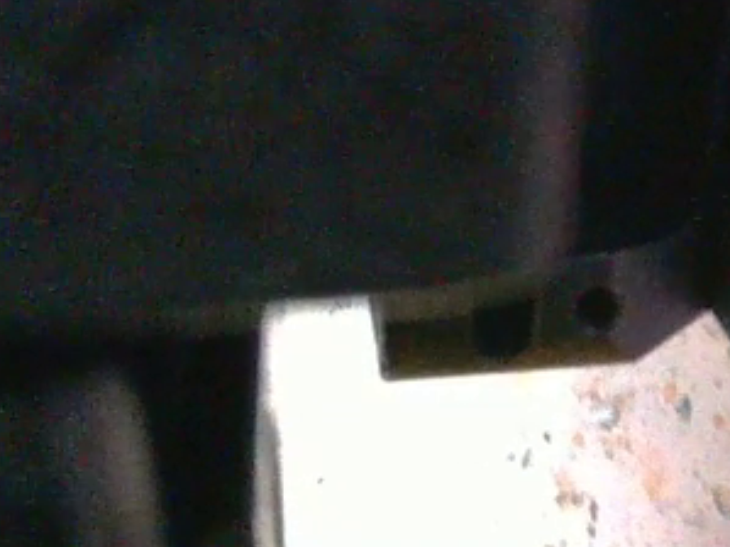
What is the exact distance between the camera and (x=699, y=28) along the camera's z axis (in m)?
0.046

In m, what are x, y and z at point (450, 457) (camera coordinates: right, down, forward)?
(0.012, 0.026, 0.131)

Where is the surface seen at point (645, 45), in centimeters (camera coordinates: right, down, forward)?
(1.4, -1.1, 4.5)

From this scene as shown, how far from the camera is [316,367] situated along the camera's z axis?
0.158 m

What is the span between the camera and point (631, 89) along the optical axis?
4.7cm

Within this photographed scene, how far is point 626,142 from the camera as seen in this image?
4.8cm

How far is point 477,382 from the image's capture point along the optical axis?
129 mm

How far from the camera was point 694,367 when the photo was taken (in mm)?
104

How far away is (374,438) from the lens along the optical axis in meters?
0.144

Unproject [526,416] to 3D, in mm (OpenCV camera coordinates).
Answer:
(21, 19, 122)

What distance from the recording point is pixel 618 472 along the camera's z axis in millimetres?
110

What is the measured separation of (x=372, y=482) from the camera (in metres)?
0.143

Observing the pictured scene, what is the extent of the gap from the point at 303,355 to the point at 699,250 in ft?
0.369
